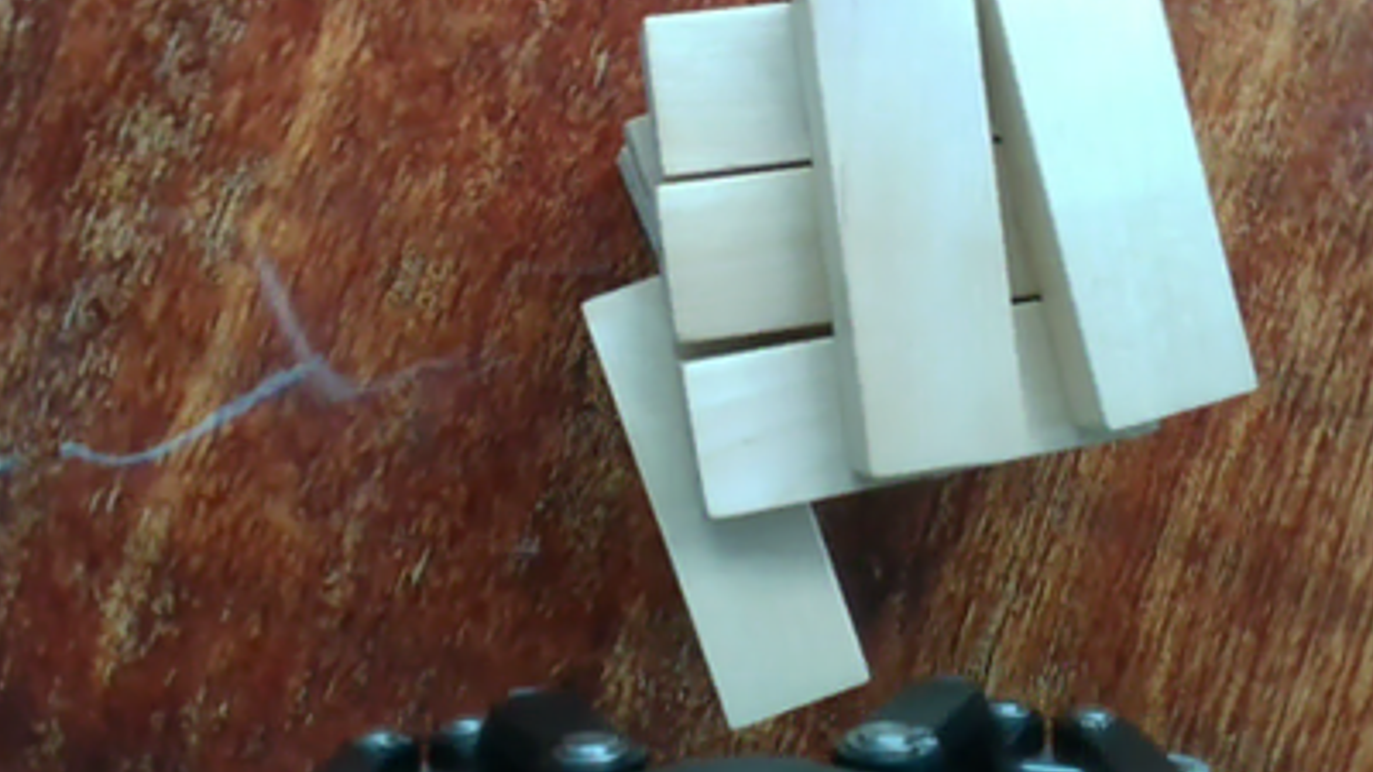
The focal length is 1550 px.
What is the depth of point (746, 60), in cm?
24.0
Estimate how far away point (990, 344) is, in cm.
23.1
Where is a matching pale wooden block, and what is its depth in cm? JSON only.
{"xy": [1079, 49], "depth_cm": 23.3}
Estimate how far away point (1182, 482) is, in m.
0.343
